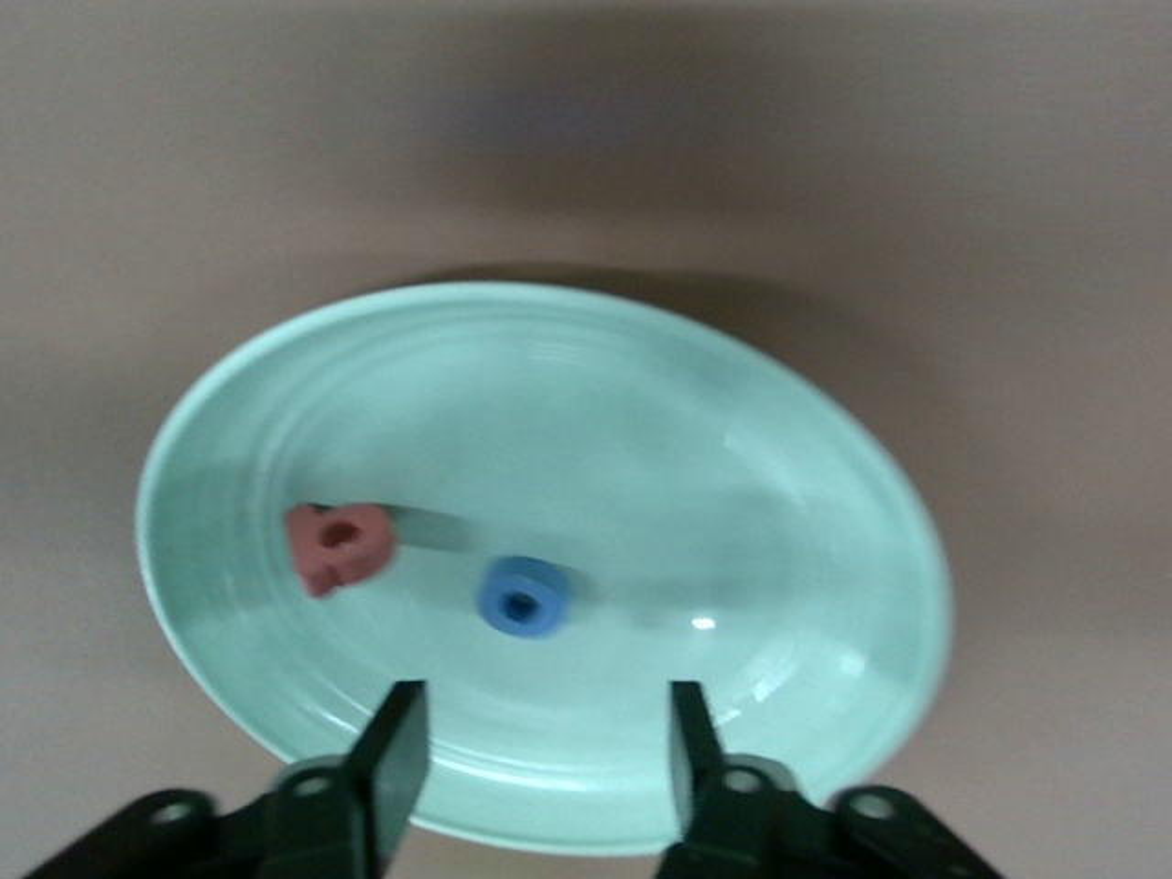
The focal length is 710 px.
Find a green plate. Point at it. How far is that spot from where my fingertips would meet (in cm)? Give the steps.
Where the fingertips would meet: pixel (547, 715), depth ≈ 16.4 cm
Green plate: pixel (770, 477), depth ≈ 16.9 cm
Forward = object depth − fingertip depth = 16.9 − 16.4 = 0.5 cm
Right of the fingertips ≈ 5.3 cm
Down from the fingertips ≈ -5.5 cm
Distance = √(forward² + right² + down²) = √(0.5² + 5.3² + (-5.5)²) = 7.7 cm
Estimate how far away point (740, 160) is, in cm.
13.6
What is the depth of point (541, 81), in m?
0.132
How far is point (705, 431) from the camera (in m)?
0.165
